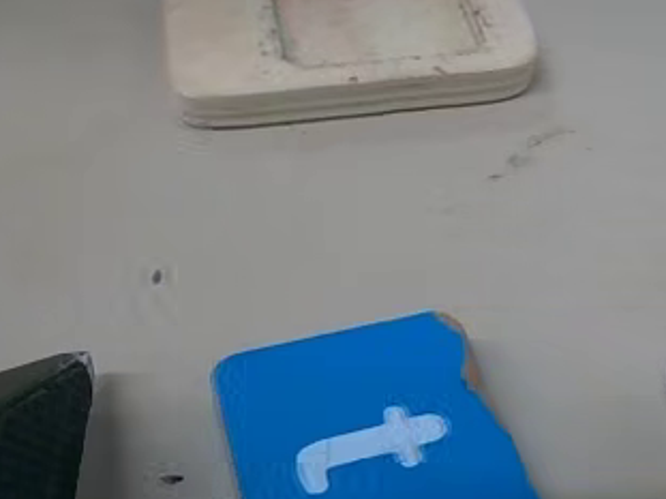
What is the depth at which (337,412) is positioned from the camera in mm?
93

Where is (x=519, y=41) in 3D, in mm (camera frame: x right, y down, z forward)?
(29, -32, 135)

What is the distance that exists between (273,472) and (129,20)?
8.8cm

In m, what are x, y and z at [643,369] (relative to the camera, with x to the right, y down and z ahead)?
(0.039, 0.015, 0.106)

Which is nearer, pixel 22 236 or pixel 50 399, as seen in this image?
pixel 50 399

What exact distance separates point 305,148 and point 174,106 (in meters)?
0.021

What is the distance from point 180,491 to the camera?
9.5 centimetres

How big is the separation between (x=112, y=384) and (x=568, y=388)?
0.184 feet

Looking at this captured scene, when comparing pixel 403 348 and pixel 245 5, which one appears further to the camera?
pixel 245 5

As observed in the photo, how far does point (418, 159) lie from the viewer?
0.127 m

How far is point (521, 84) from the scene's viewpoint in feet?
0.441

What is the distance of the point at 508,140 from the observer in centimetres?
13.0

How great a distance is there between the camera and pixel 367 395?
0.094 metres

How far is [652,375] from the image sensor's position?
0.345 ft

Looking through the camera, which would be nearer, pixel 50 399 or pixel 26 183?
pixel 50 399

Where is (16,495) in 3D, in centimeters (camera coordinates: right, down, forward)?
(-2.8, 2.2, 7.4)

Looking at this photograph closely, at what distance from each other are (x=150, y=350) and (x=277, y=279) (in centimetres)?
1.9

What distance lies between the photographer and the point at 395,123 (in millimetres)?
132

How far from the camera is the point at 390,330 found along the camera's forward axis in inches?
3.92

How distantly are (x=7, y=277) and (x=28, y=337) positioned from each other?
0.010 m

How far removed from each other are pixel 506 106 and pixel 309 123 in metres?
0.031
